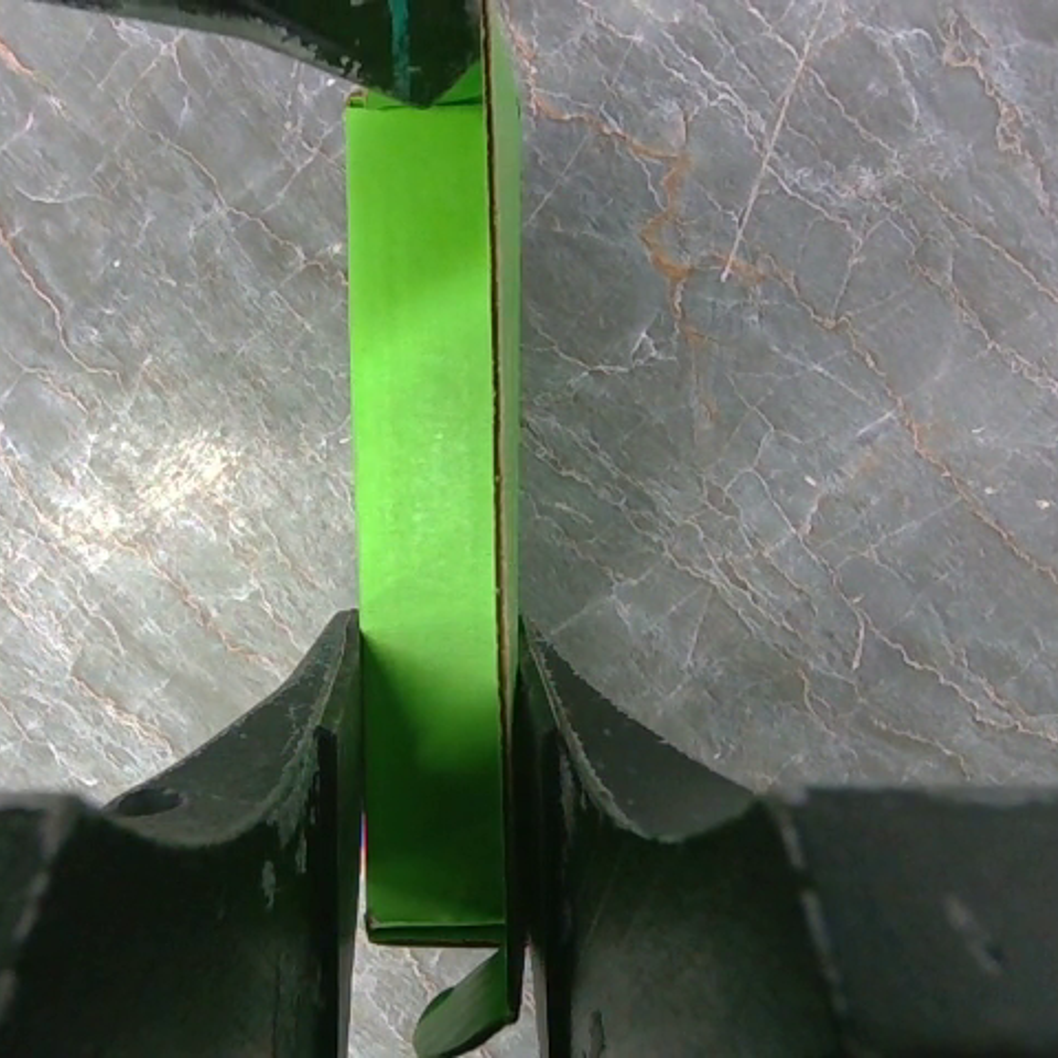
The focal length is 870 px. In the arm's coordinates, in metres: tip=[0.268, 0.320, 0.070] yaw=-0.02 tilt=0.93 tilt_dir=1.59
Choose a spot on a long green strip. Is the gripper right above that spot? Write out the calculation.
Long green strip: at (435, 318)
Where the gripper would land: (439, 635)
Gap right in the image ≈ 0.001 m
Gap up in the image ≈ 0.048 m
Image right, in the arm's axes = (cos(yaw), sin(yaw)) = (cos(-0.02), sin(-0.02)) = (1.000, -0.020)
Image up, in the arm's axes = (-sin(yaw), cos(yaw)) = (0.020, 1.000)
Move = gap right · image right + gap up · image up = 0.001 · (1.000, -0.020) + 0.048 · (0.020, 1.000) = (0.002, 0.048) m
Target = tip + move = (0.268, 0.320) + (0.002, 0.048) = (0.270, 0.368) m
Distance to move = √(0.002² + 0.048²) = 0.048 m
Lined up (within 0.02 m)? 0.048 ≥ 0.02, so no
